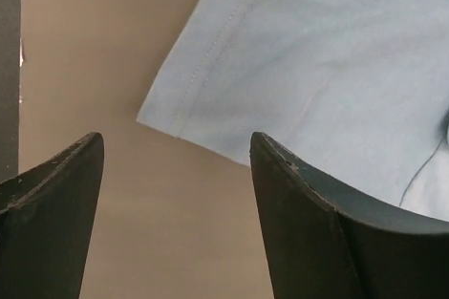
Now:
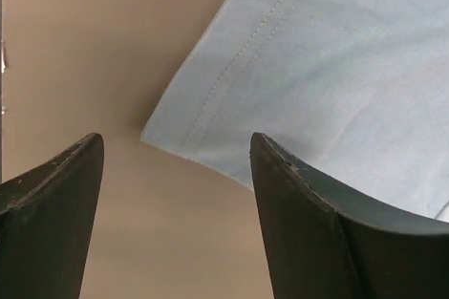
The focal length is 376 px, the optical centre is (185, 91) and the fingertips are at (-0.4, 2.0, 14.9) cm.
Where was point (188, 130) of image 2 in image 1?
[176, 110]
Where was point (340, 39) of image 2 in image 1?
[297, 27]
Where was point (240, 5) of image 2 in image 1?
[212, 2]
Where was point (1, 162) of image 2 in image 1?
[18, 152]
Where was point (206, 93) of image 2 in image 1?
[189, 78]
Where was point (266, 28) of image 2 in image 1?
[234, 20]
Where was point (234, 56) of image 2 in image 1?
[210, 46]
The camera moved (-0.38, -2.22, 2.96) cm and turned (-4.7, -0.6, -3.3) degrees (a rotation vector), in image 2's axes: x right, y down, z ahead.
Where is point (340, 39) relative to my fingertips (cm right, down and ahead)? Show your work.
In image 1: (297, 27)
Lens distortion: small
With the camera's turn undone = (297, 27) rotated by (4.7, 0.6, 3.3) degrees = (308, 1)
Shift in y = 1 − 39 = -38 px
Pixels from centre = 1 − 91 = -90 px
Depth = (focal length × move down − pixels from centre × move ahead) ÷ shift = (376 × (-2.22) − (-90) × 2.96) ÷ (-38) = (-834.72 − (-266.4)) ÷ (-38) = -568.32 ÷ (-38) = 15.0 cm
Right of the camera = (x − centre x) × depth ÷ focal length = (340 − 185) × 15.0 ÷ 376 = 6.2 cm
Down from the camera = (y − centre y) × depth ÷ focal length = (39 − 91) × 15.0 ÷ 376 = -2.1 cm
Offset = (right, down, depth) − fingertips = (6.2, -2.1, 15.0) − (-0.4, 2.0, 14.9) = (6.6, -4.1, 0.1) cm
Between the fingers? no
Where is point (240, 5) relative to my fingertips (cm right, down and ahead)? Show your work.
In image 1: (212, 2)
Lens distortion: small
With the camera's turn undone = (212, 2) rotated by (4.7, 0.6, 3.3) degrees = (223, -29)
Shift in y = -29 − 5 = -34 px
Pixels from centre = -29 − 91 = -120 px
Depth = (focal length × move down − pixels from centre × move ahead) ÷ shift = (376 × (-2.22) − (-120) × 2.96) ÷ (-34) = (-834.72 − (-355.2)) ÷ (-34) = -479.52 ÷ (-34) = 14.1 cm
Right of the camera = (x − centre x) × depth ÷ focal length = (240 − 185) × 14.1 ÷ 376 = 2.1 cm
Down from the camera = (y − centre y) × depth ÷ focal length = (5 − 91) × 14.1 ÷ 376 = -3.2 cm
Offset = (right, down, depth) − fingertips = (2.1, -3.2, 14.1) − (-0.4, 2.0, 14.9) = (2.5, -5.2, -0.8) cm
Between the fingers? no
